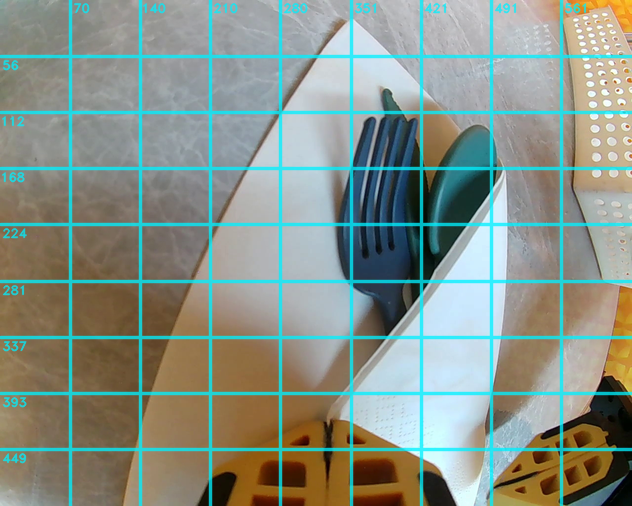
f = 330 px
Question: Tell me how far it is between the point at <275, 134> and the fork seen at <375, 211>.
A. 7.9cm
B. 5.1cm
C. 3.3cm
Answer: C

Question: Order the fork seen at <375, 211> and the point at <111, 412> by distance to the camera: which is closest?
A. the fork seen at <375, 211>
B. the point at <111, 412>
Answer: B

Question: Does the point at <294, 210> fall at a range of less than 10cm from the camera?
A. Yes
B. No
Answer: A

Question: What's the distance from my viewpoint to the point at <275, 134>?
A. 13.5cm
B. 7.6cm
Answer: B

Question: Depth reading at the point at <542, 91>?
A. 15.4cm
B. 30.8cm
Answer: A

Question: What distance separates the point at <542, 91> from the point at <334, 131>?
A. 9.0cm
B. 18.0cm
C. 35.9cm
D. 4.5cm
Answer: B

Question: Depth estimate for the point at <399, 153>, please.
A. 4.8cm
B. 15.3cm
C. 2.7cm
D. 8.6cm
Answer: D

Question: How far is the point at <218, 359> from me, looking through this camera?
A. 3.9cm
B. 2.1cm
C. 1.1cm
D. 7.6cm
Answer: D

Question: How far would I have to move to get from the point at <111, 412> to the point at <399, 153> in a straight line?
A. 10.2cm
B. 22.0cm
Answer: A

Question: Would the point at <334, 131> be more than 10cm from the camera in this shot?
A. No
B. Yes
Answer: A

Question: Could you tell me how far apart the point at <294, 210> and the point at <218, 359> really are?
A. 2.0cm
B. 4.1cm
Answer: B

